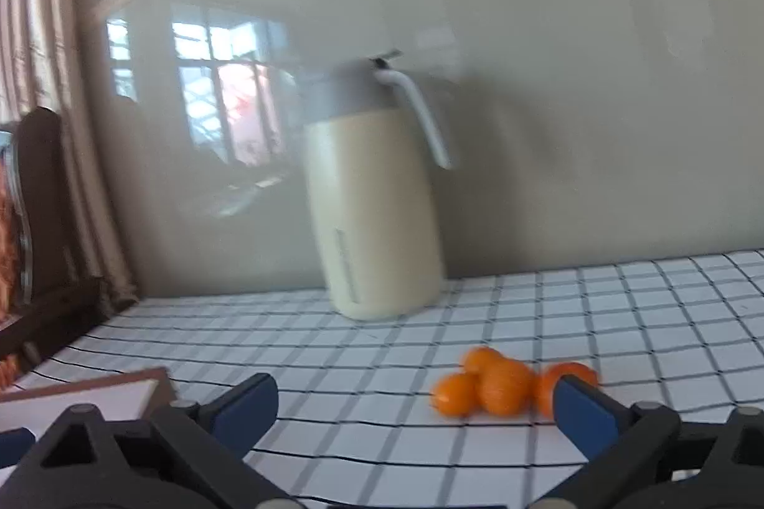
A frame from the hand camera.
> If the orange-brown fruit near 507,381 and the cream thermos jug near 368,185 swapped places, would the orange-brown fruit near 507,381 end up farther left in the picture?
yes
> Is it wrong to say the orange-brown fruit near 507,381 isn't to the left of the cream thermos jug near 368,185?
no
> If the cream thermos jug near 368,185 and the orange-brown fruit near 507,381 were moved into a crowded drawer, which would need the larger clear patch, the cream thermos jug near 368,185 or the orange-brown fruit near 507,381?
the cream thermos jug
> To drag a selection box from the center of the cream thermos jug near 368,185 to the center of the orange near 454,396 in top-origin pixel coordinates, would the y displacement be positive or negative?
positive
> Shooting from very close at one fixed distance, which of the cream thermos jug near 368,185 or the orange near 454,396 would need more photos stitched together to cover all of it?
the cream thermos jug
